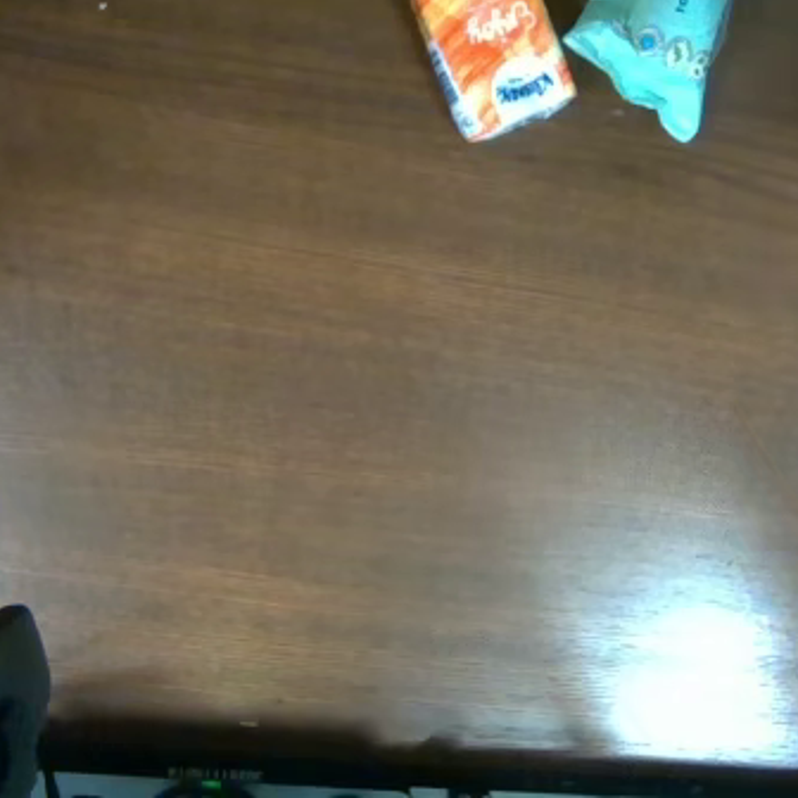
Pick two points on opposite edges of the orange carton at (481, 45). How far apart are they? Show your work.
True size ≈ 5.5 cm
Edge pixels: (432, 64), (548, 20)
Size in the image = sqrt((548 - 432)^2 + (64 - 20)^2) = 124 px
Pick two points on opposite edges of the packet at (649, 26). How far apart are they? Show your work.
True size ≈ 6.4 cm
Edge pixels: (585, 10), (721, 44)
Size in the image = sqrt((721 - 585)^2 + (44 - 10)^2) = 140 px
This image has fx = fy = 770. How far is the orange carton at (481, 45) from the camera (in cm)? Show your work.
Distance from the camera = focal length * true size / size in the image = 770 * 5.5 / 124 = 34.2 cm
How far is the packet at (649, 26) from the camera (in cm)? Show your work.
Distance from the camera = focal length * true size / size in the image = 770 * 6.4 / 140 = 35.2 cm
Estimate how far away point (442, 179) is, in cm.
37.5
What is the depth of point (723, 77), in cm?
39.0
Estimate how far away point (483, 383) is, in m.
0.391
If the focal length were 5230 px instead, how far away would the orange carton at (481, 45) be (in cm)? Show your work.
Distance from the camera = focal length * true size / size in the image = 5230 * 5.5 / 124 = 232.0 cm
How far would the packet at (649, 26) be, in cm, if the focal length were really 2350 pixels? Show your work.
Distance from the camera = focal length * true size / size in the image = 2350 * 6.4 / 140 = 107.4 cm
